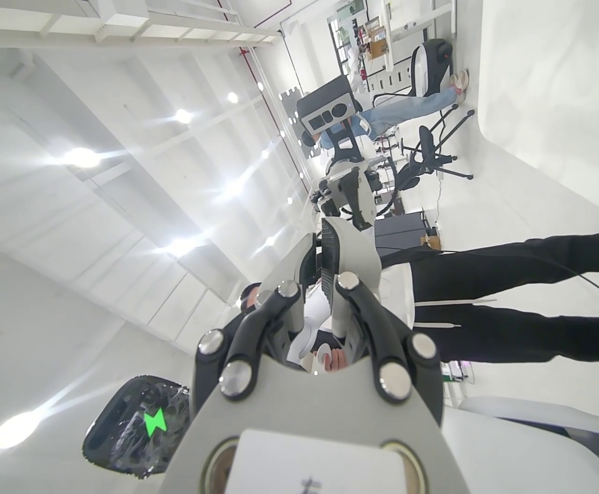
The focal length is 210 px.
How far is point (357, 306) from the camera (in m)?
0.079
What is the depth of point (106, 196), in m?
2.911
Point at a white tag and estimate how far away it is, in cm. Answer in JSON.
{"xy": [271, 463], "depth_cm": 4.4}
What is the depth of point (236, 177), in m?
4.729
